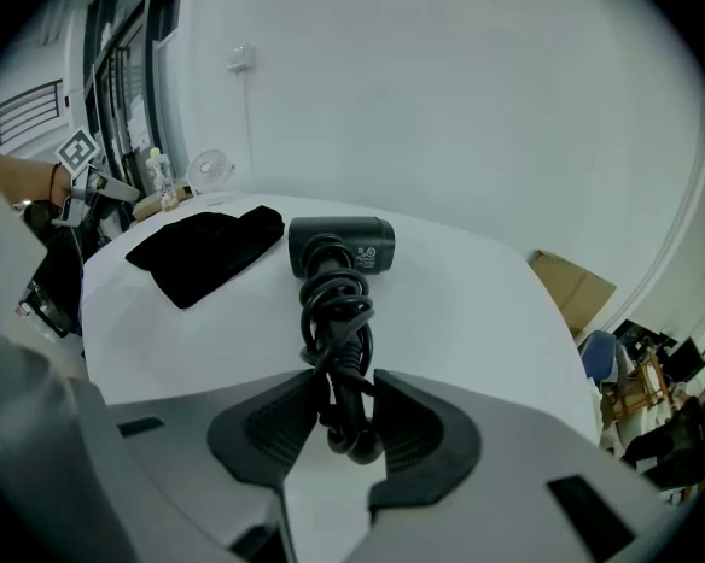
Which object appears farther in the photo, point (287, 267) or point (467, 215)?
point (467, 215)

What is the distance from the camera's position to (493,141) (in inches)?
14.00

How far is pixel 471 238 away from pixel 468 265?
5.47 inches

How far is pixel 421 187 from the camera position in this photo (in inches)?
19.69

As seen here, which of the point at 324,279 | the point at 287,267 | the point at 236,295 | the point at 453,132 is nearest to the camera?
the point at 324,279

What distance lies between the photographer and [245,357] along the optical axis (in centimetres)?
15.1

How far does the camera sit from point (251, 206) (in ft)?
1.533

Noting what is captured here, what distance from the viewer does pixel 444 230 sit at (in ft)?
1.270

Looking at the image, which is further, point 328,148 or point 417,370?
point 328,148

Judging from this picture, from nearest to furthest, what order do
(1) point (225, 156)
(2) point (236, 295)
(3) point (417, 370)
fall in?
(3) point (417, 370), (2) point (236, 295), (1) point (225, 156)

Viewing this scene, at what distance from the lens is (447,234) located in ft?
1.224

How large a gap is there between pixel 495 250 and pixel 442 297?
0.245 metres

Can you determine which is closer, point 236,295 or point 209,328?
point 209,328

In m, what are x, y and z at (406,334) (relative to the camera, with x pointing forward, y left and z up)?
(0.178, -0.055, -0.054)

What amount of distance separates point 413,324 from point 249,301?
19.1 cm

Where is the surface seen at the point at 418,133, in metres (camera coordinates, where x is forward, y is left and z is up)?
(0.405, -0.182, 0.407)

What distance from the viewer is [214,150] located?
431 mm

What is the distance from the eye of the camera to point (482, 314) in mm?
200

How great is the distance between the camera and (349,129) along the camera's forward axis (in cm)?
44.1

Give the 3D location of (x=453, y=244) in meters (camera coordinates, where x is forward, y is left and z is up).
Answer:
(0.341, -0.204, 0.076)

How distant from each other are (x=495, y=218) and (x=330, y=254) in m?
0.614

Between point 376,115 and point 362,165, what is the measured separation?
152mm

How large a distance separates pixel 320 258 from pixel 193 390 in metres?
0.170
